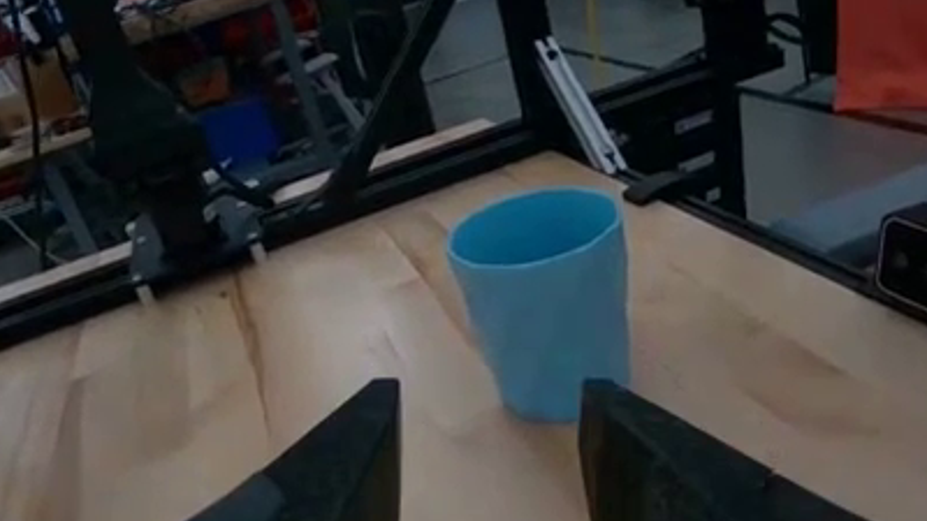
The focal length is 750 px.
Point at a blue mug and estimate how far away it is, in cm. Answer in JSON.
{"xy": [529, 272], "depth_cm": 33.8}
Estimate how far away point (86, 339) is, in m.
0.643
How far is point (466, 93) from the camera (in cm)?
333.1
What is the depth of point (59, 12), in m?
0.610
